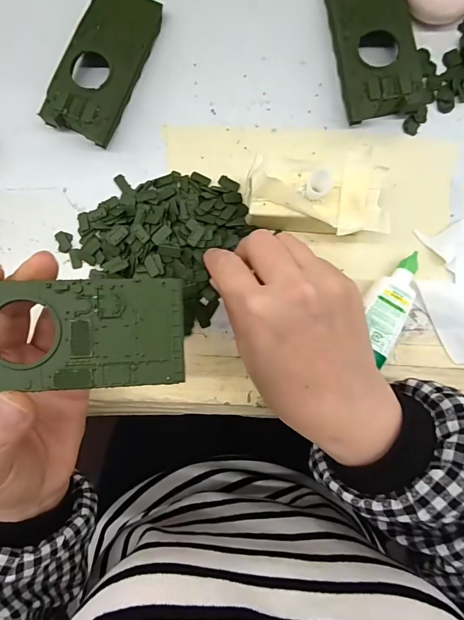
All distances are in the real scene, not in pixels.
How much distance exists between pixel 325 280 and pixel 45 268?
0.13m

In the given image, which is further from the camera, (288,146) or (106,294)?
(288,146)

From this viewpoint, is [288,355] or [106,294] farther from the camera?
[288,355]

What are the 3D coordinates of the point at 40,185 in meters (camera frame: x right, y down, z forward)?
(-0.138, -0.089, 0.263)

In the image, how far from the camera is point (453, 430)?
0.20 m

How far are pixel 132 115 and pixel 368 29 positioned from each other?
0.17 metres

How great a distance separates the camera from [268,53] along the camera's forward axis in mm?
278

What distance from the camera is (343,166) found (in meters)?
0.24

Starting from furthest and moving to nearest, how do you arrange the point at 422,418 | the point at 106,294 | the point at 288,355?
the point at 422,418 > the point at 288,355 > the point at 106,294

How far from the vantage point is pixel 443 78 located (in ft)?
0.91

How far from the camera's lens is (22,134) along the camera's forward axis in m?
0.27

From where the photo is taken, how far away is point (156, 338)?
156mm

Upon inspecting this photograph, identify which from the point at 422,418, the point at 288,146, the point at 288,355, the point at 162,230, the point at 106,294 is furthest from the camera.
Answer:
the point at 288,146

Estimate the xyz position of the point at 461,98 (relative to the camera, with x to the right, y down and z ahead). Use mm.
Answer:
(157, -144, 277)

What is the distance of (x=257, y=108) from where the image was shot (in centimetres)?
27.4

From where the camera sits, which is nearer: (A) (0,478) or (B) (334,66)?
(A) (0,478)

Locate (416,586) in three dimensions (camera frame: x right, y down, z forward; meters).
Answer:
(0.103, 0.156, 0.207)

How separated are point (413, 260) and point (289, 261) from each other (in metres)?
0.11

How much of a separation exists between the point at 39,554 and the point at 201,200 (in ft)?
0.80

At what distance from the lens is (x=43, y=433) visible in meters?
0.20

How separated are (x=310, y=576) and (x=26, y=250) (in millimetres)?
280

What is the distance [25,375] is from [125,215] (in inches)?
5.76

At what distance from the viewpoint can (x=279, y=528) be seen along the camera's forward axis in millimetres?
260
